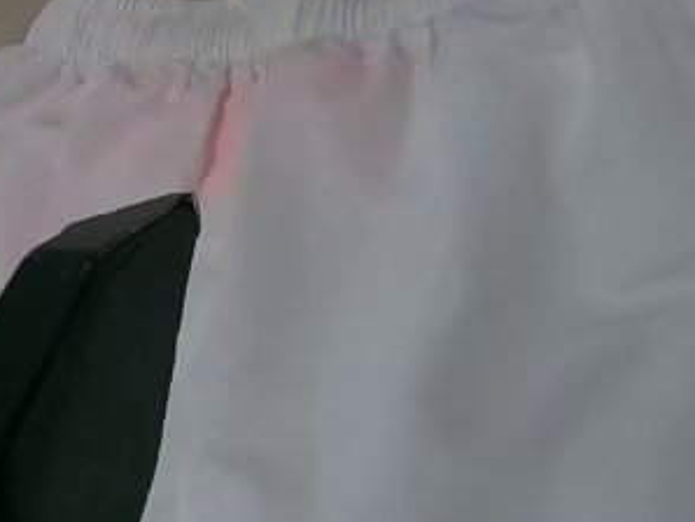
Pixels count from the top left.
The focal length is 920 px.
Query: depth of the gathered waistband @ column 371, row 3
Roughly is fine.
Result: 26 cm
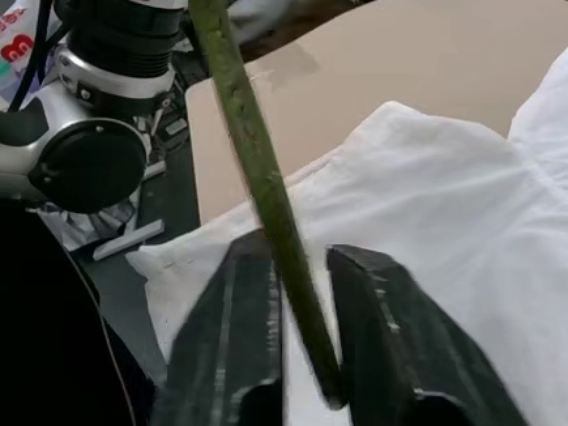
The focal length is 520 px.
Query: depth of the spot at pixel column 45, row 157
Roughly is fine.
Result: 27 cm
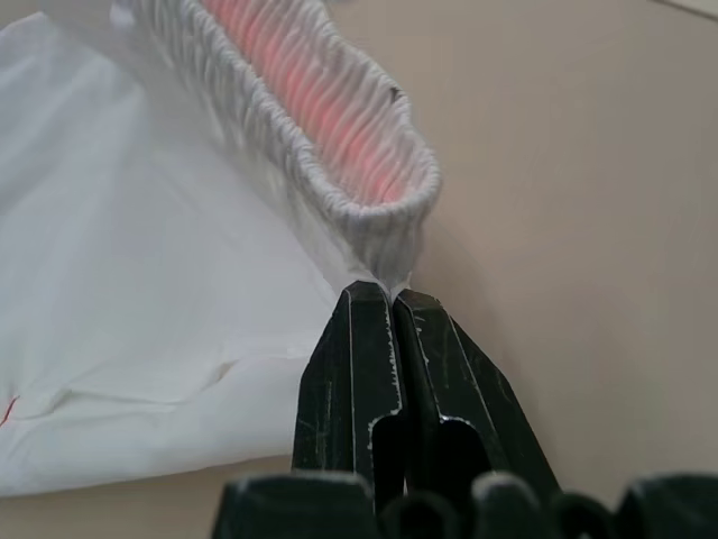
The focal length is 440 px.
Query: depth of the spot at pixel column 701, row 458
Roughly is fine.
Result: 13 cm
